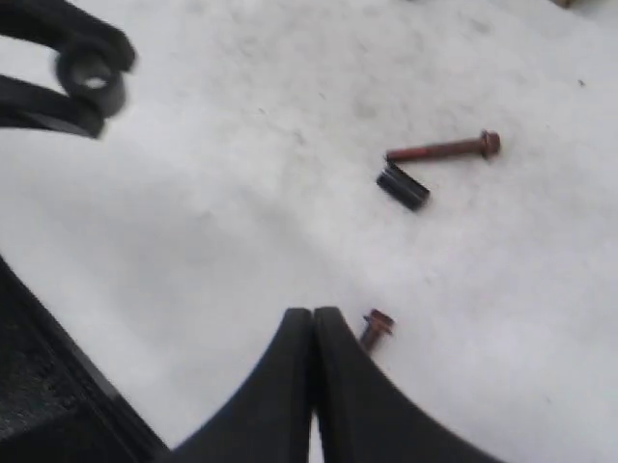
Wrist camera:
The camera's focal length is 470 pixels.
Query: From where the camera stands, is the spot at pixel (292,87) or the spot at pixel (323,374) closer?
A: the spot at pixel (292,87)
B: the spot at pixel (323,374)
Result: B
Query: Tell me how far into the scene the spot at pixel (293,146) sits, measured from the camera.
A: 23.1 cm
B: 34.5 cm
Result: B
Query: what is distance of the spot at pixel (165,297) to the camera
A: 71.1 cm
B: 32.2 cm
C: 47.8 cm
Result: B
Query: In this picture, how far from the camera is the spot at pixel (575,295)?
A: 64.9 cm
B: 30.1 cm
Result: B
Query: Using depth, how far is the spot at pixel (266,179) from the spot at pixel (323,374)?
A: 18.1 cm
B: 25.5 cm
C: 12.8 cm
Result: B
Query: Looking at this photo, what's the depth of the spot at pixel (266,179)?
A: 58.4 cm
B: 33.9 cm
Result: B
